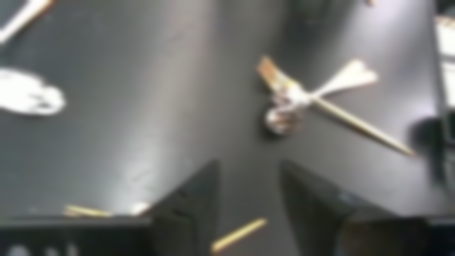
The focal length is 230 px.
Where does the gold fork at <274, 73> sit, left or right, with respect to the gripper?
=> right
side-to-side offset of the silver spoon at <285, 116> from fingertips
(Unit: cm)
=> Looks like 4.8 centimetres to the right.
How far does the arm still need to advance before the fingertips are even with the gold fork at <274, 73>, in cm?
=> 19.2 centimetres along the approach axis.
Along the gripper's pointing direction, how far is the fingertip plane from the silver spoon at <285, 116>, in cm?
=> 13.8 centimetres along the approach axis.
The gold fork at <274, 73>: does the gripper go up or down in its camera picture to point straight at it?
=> Go up to aim at the gold fork at <274, 73>.
